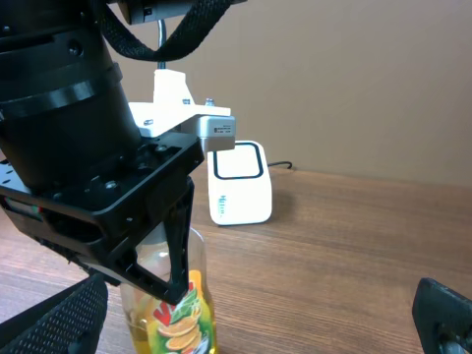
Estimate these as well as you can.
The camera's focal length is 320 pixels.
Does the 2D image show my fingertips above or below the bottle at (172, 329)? Above.
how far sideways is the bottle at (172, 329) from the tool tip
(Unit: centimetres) 6 cm left.
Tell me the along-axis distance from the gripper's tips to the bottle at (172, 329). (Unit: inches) 3 in.
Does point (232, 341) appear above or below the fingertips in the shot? Below.
